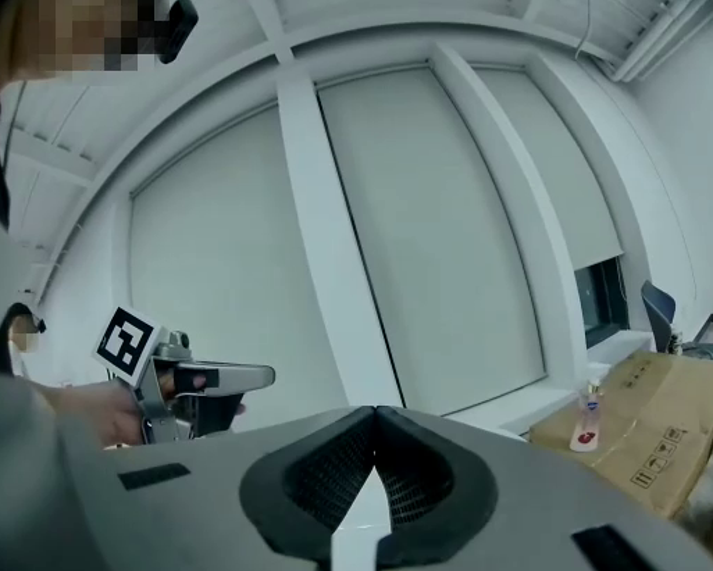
Question: From this vantage point, how far off is pixel x=542, y=228, in m? Format: JSON
Answer: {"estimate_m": 0.73}

Question: Camera-to-pixel x=296, y=350 range, in m? Format: JSON
Answer: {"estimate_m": 1.03}

Question: I want to know how far pixel x=427, y=300 is from the camera. In m, please. Format: JSON
Answer: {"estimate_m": 0.95}

Question: From this vantage point, how far off is pixel x=420, y=229, in m? Format: JSON
Answer: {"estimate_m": 0.98}

Question: What's the depth to pixel x=202, y=256, in m? Format: JSON
Answer: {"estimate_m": 1.15}

Question: Based on this photo, what's the distance between pixel x=542, y=228 and pixel x=478, y=203, in m? Format: JSON
Answer: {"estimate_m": 0.34}

Question: Determine the distance from pixel x=427, y=300 to pixel x=334, y=368. In m, please. Format: JSON
Answer: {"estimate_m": 0.57}

Question: Depth estimate for pixel x=334, y=368, please. In m, please. Format: JSON
Answer: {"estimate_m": 1.00}

